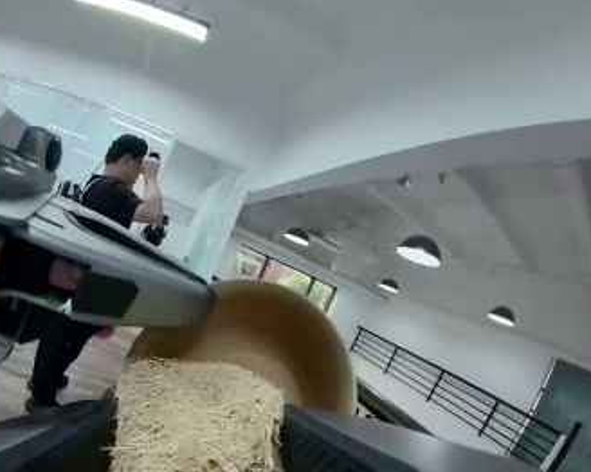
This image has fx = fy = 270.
<question>Is the surface at column 303, row 107 nearer to the camera than the surface at column 363, row 256, or the other way round?</question>
<answer>The surface at column 303, row 107.</answer>
<question>Is the surface at column 53, row 69 less than 500 centimetres away from where the picture was taken?</question>
<answer>Yes.</answer>
<question>Between the surface at column 251, row 58 and the surface at column 130, row 238, how far is it? Write numbers in words.</question>
<answer>Three hundred seventy-one centimetres.</answer>
<question>how far away is the surface at column 444, row 391 from the camera in this shot
Write numbers in words.</question>
<answer>Five hundred ninety-six centimetres.</answer>
<question>So how far away from us is the surface at column 175, row 80 in this picture? Write numbers in words.</question>
<answer>Two hundred ninety-eight centimetres.</answer>
<question>Depth of the surface at column 130, row 238 from the viewer? Write numbers in words.</question>
<answer>Fourteen centimetres.</answer>
<question>Tell me the distance from the viewpoint to the surface at column 251, row 58. Write numbers in words.</question>
<answer>Three hundred thirteen centimetres.</answer>
